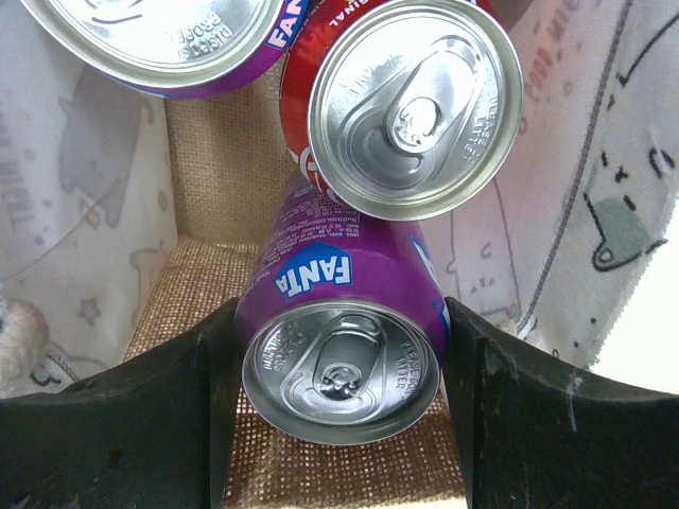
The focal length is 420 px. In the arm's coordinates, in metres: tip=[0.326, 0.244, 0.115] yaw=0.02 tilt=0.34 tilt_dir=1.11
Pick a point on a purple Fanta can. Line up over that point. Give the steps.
Purple Fanta can: pixel (343, 320)
Spot straight below the gripper: (343, 304)
Gap right in the picture ≈ -0.004 m
Gap up in the picture ≈ 0.025 m, ignoring height (the point only appears below the landing spot because of the viewpoint)
Picture right, in the arm's axes = (cos(yaw), sin(yaw)) = (cos(0.02), sin(0.02)) = (1.000, 0.020)
Picture up, in the arm's axes = (-sin(yaw), cos(yaw)) = (-0.020, 1.000)
Move = gap right · picture right + gap up · picture up = -0.004 · (1.000, 0.020) + 0.025 · (-0.020, 1.000) = (-0.005, 0.025) m
Target = tip + move = (0.326, 0.244) + (-0.005, 0.025) = (0.321, 0.269) m
Distance to move = √((-0.005)² + 0.025²) = 0.025 m
Lined up before the move (within 0.02 m)? 0.025 ≥ 0.02, so no
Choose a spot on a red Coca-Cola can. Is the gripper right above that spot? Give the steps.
Red Coca-Cola can: pixel (401, 90)
Spot straight below the gripper: (343, 304)
Gap right in the picture ≈ 0.013 m
Gap up in the picture ≈ 0.076 m
Picture right, in the arm's axes = (cos(yaw), sin(yaw)) = (cos(0.02), sin(0.02)) = (1.000, 0.020)
Picture up, in the arm's axes = (-sin(yaw), cos(yaw)) = (-0.020, 1.000)
Move = gap right · picture right + gap up · picture up = 0.013 · (1.000, 0.020) + 0.076 · (-0.020, 1.000) = (0.011, 0.076) m
Target = tip + move = (0.326, 0.244) + (0.011, 0.076) = (0.337, 0.320) m
Distance to move = √(0.011² + 0.076²) = 0.077 m
Lined up (within 0.02 m)? 0.077 ≥ 0.02, so no
